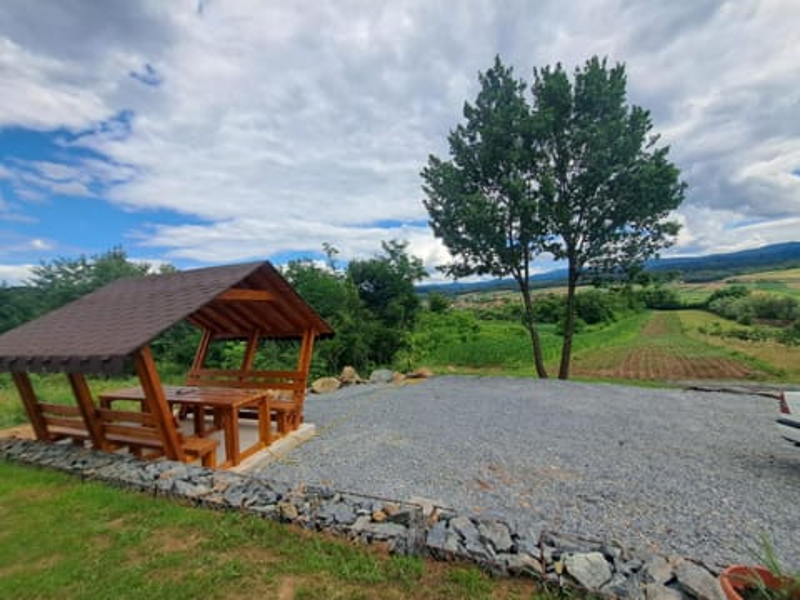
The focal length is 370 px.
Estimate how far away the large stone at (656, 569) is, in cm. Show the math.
Opposite edges: (642, 568), (673, 568)
Real size ≈ 18.8 cm
Apparent size = 673 − 642 = 31 px
Depth = focal length × real size ÷ apparent size = 370 × 18.8 ÷ 31 = 224.4 cm
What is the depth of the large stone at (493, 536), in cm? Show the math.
Opposite edges: (482, 522), (510, 550)
Real size ≈ 28.4 cm
Apparent size = √((510 − 482)² + (550 − 522)²) = 40 px
Depth = focal length × real size ÷ apparent size = 370 × 28.4 ÷ 40 = 262.7 cm
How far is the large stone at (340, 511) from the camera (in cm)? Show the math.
Opposite edges: (320, 507), (356, 516)
Real size ≈ 30.6 cm
Apparent size = √((356 − 320)² + (516 − 507)²) = 37 px
Depth = focal length × real size ÷ apparent size = 370 × 30.6 ÷ 37 = 306.0 cm
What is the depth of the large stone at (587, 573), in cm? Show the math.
Opposite edges: (565, 570), (612, 570)
Real size ≈ 28.9 cm
Apparent size = 612 − 565 = 47 px
Depth = focal length × real size ÷ apparent size = 370 × 28.9 ÷ 47 = 227.5 cm
